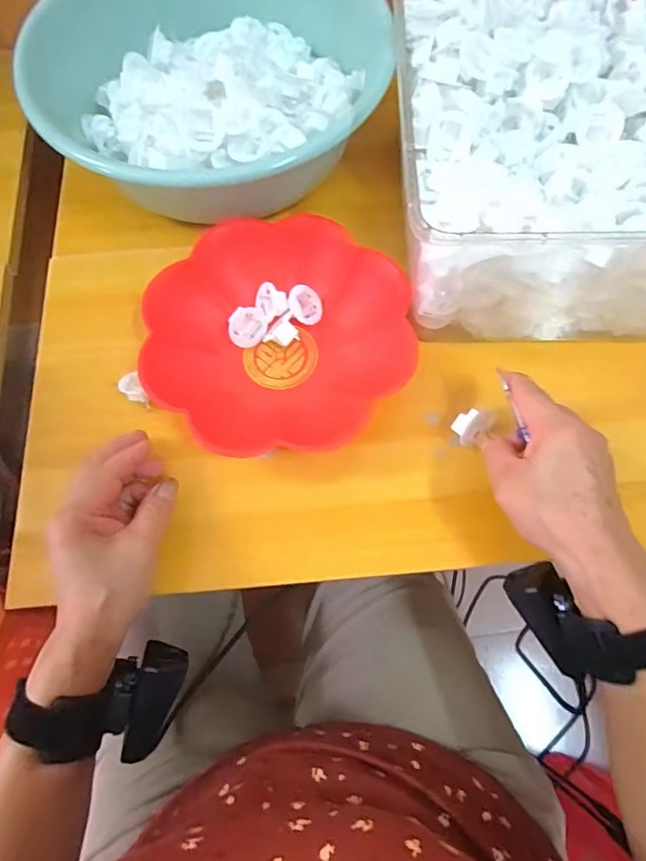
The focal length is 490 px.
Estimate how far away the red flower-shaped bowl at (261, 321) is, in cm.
38.6
